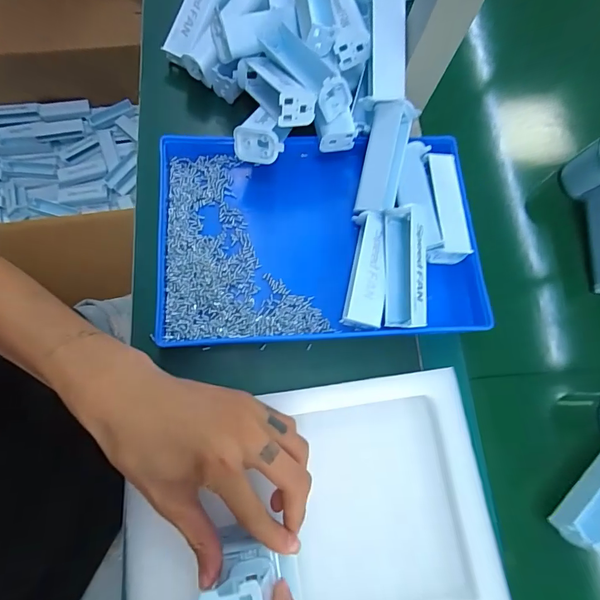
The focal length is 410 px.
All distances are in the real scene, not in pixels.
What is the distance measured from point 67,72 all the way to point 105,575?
883mm

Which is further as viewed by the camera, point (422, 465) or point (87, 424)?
point (422, 465)

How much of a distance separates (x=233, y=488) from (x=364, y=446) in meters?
0.135

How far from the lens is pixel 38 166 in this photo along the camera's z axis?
870 millimetres

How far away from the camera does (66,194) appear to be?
85.8cm

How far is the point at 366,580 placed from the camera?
30.1 cm

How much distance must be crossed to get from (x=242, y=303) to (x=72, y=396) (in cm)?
14.8

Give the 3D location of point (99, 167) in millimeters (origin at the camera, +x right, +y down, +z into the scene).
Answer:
(-441, -292, 885)

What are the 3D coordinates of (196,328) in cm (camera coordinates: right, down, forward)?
(-8.6, 2.3, 34.0)

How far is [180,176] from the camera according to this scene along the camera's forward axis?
0.377 meters

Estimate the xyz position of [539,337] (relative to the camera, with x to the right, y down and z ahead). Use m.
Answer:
(0.228, 0.036, 0.390)

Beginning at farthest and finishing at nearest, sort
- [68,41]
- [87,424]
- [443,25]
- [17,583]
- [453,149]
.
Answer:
[68,41], [453,149], [443,25], [17,583], [87,424]

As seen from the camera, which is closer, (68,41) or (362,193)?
(362,193)

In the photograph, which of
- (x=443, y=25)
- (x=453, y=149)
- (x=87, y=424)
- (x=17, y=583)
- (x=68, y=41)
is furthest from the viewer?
(x=68, y=41)

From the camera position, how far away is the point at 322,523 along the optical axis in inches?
12.38

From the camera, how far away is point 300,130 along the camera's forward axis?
37.7cm

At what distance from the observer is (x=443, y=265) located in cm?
38.2

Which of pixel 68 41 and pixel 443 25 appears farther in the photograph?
pixel 68 41

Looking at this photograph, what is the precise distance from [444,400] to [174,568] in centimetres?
22.9

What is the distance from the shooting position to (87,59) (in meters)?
0.789

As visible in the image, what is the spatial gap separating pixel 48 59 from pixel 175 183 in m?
0.661

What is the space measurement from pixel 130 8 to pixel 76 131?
0.276 m

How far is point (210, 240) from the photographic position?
0.364 meters
